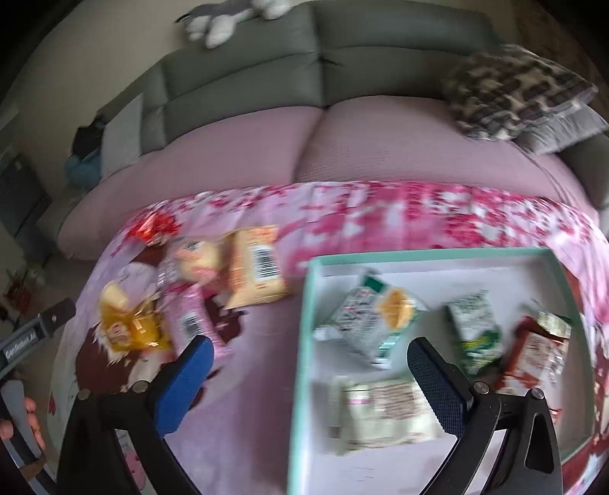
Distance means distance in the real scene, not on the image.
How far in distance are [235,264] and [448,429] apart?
216 millimetres

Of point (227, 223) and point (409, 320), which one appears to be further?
point (227, 223)

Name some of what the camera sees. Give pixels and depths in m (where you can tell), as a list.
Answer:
- beige packet (380,415): 0.135 m
- smaller green packet (475,327): 0.147 m
- mint-rimmed tray (430,254): 0.201 m
- green-and-white packet (365,323): 0.171 m
- red-brown packet (536,354)

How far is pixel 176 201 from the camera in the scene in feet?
1.36

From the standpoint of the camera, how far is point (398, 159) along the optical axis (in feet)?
1.14

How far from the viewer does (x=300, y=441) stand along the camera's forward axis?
0.433 ft

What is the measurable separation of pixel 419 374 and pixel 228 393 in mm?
169

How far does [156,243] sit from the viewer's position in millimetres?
304

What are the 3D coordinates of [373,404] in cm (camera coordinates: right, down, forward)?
(4.6, 9.6, 14.1)

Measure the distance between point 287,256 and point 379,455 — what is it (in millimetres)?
218

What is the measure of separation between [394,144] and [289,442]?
18.41 inches

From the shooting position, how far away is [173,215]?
0.37 meters

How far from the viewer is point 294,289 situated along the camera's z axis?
236 millimetres

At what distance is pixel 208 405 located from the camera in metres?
0.18

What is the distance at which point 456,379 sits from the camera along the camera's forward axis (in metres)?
0.07

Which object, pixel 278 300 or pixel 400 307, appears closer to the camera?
pixel 400 307

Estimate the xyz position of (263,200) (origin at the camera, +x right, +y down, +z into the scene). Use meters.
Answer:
(-0.066, -0.099, 0.328)

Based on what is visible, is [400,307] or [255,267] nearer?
[400,307]
